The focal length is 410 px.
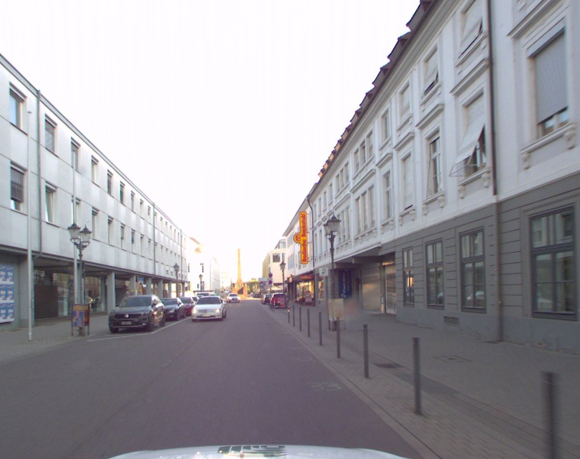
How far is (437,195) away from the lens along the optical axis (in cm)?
1584

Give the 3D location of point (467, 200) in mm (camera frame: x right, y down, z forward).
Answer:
(5453, -800, 13901)

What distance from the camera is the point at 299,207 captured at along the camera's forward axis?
49.5 metres

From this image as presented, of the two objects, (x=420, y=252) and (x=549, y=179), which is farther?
(x=420, y=252)

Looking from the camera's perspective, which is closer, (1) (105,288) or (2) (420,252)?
(2) (420,252)

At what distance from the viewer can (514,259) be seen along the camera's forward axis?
11.5 meters

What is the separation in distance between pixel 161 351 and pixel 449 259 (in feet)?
33.1

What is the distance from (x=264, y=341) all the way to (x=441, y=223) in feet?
25.2

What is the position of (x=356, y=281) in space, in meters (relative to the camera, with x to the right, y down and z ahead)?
(5.36, 4.39, 34.79)

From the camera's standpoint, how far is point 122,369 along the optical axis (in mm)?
7832

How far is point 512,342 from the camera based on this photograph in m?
11.3

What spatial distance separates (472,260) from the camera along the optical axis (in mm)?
13456

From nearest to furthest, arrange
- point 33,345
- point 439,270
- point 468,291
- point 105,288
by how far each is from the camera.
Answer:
point 33,345 < point 468,291 < point 439,270 < point 105,288

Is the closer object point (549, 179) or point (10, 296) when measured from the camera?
point (549, 179)

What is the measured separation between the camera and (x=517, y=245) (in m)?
11.4

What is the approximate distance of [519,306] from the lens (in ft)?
36.7

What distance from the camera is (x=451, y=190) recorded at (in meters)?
14.9

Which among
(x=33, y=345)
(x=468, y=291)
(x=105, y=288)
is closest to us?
(x=33, y=345)

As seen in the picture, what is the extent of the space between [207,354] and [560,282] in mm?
8746

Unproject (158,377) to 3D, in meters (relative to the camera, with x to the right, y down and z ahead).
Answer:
(-2.37, 2.60, 6.91)

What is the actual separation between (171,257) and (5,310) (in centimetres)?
3919

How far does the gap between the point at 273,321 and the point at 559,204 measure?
1443 cm

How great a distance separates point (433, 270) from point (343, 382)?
10878mm
